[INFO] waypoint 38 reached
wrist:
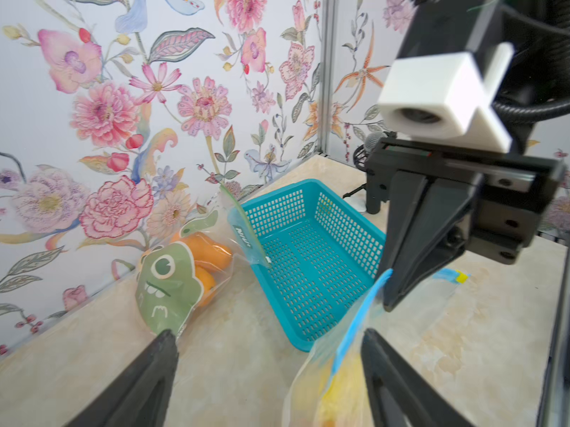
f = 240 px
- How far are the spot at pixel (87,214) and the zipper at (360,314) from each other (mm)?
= 573
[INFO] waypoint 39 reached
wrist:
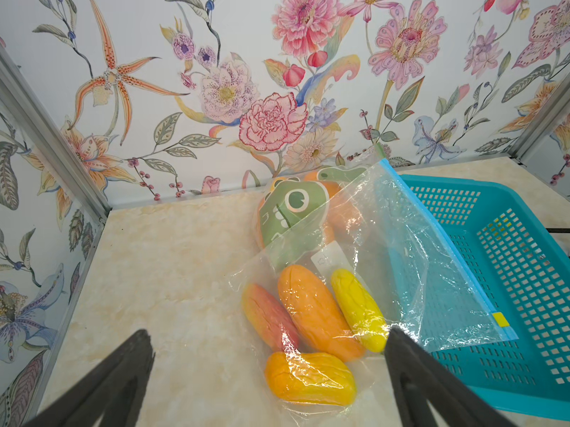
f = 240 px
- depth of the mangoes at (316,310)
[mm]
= 355
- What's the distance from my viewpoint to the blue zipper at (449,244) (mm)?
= 336
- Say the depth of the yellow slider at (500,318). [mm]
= 284
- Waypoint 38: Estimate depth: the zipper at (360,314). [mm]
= 132
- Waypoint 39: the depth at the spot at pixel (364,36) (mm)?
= 459
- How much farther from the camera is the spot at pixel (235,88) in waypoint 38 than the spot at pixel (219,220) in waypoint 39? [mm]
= 86
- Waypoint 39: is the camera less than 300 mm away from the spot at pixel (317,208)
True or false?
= False
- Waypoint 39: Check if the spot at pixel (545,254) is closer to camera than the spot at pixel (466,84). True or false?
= True
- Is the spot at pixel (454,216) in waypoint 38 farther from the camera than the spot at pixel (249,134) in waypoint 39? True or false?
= False
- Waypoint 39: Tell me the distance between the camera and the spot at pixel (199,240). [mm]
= 504
